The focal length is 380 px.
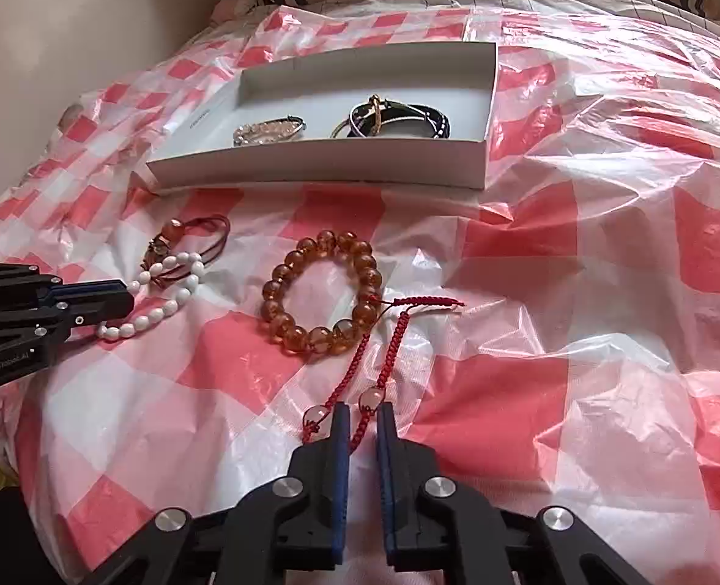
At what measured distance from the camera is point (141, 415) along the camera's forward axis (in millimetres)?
135

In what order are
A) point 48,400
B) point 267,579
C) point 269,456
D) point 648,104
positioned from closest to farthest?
point 267,579, point 269,456, point 48,400, point 648,104

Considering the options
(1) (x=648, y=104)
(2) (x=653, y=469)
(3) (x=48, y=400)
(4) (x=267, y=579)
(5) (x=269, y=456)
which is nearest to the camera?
(4) (x=267, y=579)

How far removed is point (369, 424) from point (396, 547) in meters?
0.062

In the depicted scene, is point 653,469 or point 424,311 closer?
point 653,469

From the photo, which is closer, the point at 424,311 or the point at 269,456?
the point at 269,456

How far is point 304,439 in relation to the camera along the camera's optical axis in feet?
0.391

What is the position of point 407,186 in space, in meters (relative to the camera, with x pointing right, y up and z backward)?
(0.029, 0.065, -0.223)

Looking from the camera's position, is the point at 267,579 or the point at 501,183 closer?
the point at 267,579

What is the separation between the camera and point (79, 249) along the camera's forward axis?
1.006 feet

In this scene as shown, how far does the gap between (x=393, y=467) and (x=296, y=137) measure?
0.932 feet

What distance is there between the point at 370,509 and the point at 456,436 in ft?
0.117

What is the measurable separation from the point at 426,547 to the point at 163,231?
0.862ft

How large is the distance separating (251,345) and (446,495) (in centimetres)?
11.8

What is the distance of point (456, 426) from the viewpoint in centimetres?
11.4

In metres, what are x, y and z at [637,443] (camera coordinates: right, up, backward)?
(0.087, -0.045, -0.087)

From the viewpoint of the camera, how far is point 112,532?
0.095m

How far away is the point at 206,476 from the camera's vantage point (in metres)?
0.111

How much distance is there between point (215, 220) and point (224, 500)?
0.649 feet

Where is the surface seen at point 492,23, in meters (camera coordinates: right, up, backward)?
(0.192, 0.404, -0.429)

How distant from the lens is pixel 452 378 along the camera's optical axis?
133mm

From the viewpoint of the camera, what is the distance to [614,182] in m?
0.154

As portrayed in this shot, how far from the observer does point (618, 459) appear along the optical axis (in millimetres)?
85
